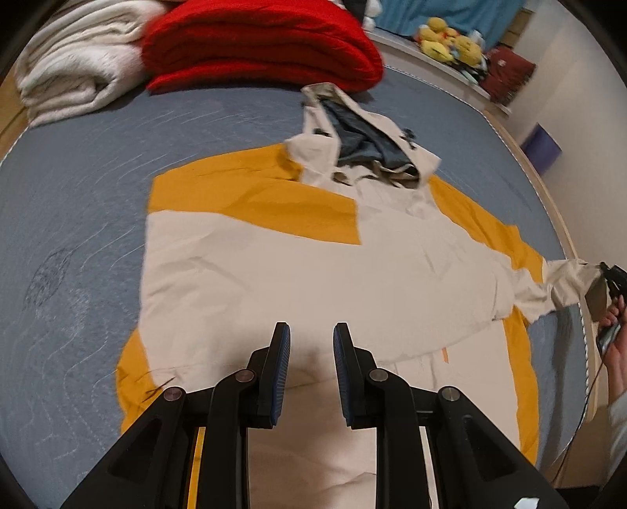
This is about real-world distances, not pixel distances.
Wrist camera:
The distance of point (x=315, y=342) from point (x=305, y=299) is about 4.6 cm.
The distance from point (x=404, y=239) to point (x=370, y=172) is 12.2 cm.
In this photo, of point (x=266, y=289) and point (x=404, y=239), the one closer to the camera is point (x=266, y=289).
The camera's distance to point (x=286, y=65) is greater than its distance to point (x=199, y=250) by 17.6 cm.
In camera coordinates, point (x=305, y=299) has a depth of 24.5 cm.
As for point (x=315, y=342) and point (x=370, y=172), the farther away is point (x=370, y=172).
